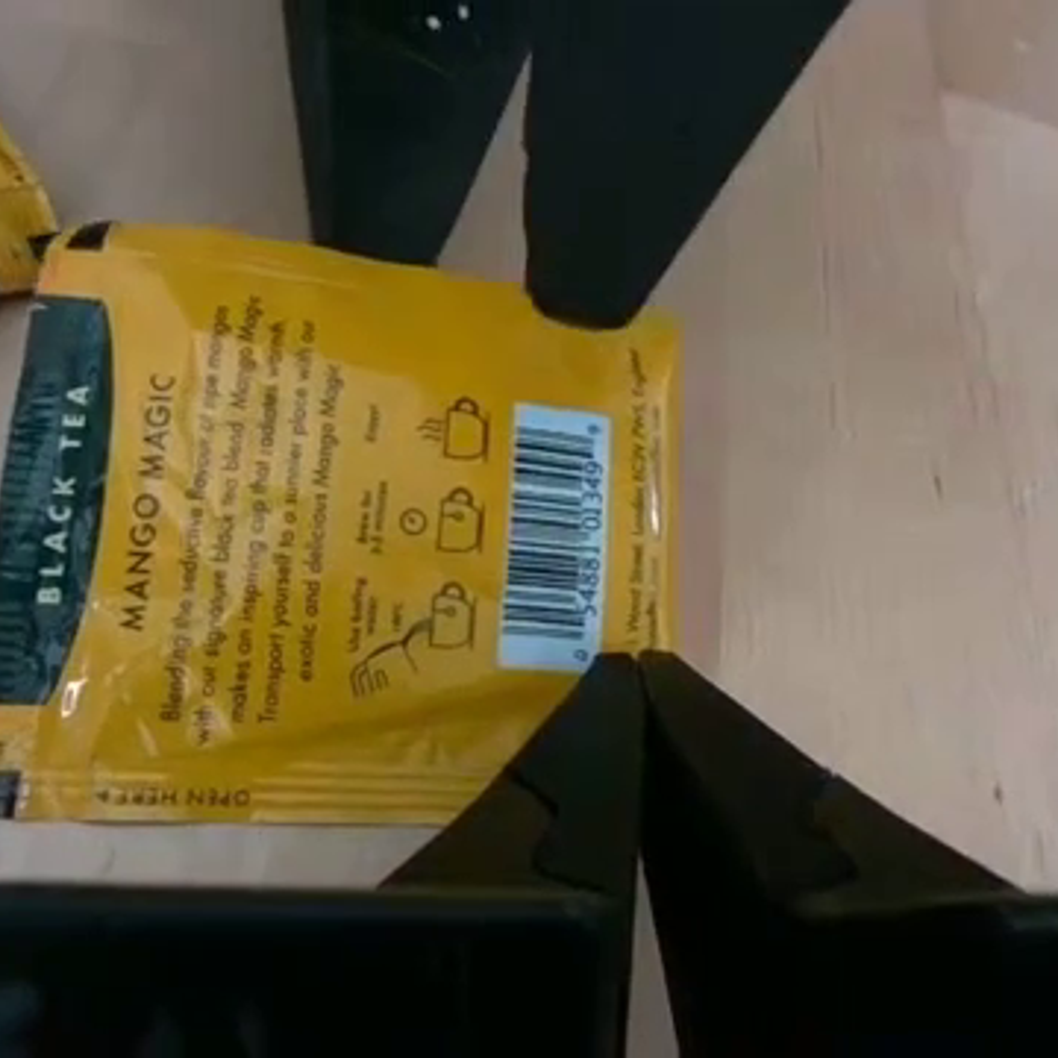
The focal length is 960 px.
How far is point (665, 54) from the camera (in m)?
0.078
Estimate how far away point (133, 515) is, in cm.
9.7
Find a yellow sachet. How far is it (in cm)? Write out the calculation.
Pixel: (339, 501)
Endpoints: (2, 510), (672, 621)
Size in the image = √((672 − 2)² + (621 − 510)²) = 679 px
True size ≈ 7.2 cm
Depth = focal length × true size / size in the image = 960 × 7.2 / 679 = 10.2 cm
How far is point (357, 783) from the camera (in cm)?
10.0
